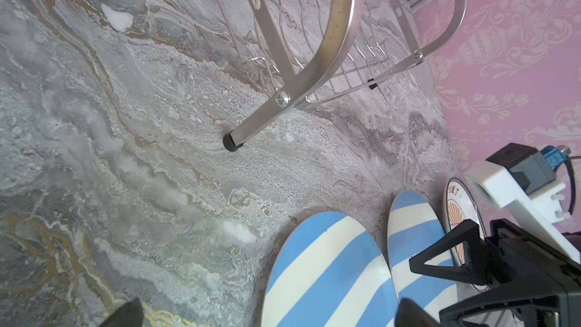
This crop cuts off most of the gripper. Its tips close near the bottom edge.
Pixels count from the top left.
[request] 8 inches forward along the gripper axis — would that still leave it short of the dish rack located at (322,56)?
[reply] no
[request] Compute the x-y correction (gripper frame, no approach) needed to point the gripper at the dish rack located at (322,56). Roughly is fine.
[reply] You'd move 3 centimetres to the right and 7 centimetres up.
